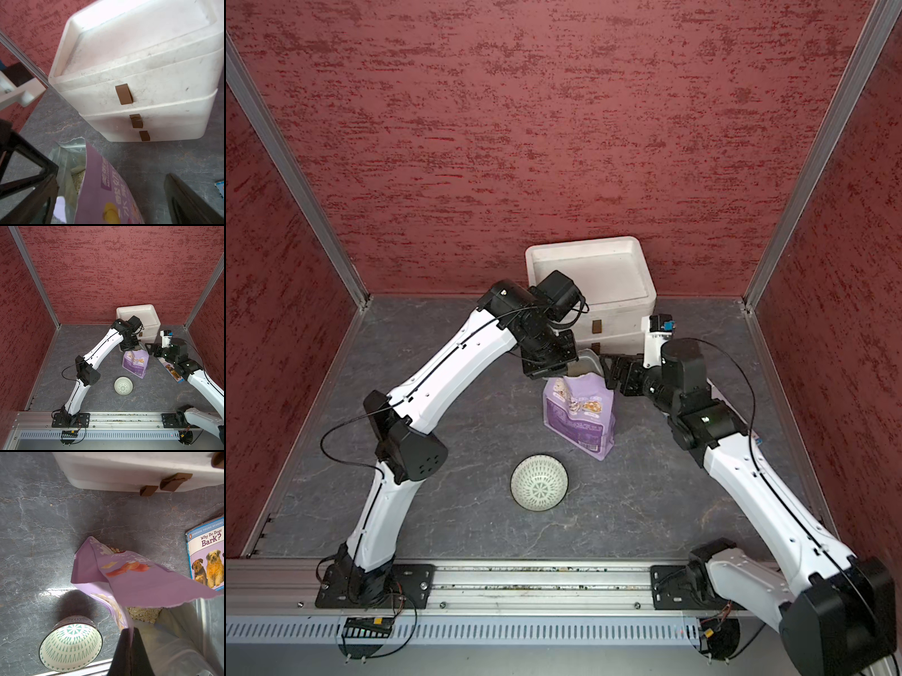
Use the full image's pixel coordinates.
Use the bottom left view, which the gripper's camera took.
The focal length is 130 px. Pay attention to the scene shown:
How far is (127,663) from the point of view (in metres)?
0.064

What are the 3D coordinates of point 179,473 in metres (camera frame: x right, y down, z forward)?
(0.074, -0.093, 0.128)

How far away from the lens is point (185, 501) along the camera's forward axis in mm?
280

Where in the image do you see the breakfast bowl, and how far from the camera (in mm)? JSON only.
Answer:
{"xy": [71, 642], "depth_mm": 318}

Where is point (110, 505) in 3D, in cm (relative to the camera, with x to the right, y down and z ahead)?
(0.0, -11.1, 25.7)

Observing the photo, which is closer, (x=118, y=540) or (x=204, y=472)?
(x=204, y=472)

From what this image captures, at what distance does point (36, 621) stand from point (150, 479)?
34.0cm

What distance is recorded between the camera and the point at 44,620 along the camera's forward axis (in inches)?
12.11

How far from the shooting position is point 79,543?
270 mm

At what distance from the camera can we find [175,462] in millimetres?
107

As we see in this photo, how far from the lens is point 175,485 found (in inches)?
5.84

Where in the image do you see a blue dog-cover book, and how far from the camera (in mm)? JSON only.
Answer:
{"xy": [213, 555], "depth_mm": 329}

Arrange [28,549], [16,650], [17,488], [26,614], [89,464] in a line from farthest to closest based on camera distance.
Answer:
1. [16,650]
2. [26,614]
3. [28,549]
4. [17,488]
5. [89,464]

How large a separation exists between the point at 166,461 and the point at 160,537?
8.02 inches

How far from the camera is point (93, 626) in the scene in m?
0.263

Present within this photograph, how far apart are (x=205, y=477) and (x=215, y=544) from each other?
247mm

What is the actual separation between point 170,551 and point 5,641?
0.421 meters

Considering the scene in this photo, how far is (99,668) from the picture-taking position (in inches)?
15.07

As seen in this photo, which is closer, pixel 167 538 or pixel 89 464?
pixel 89 464
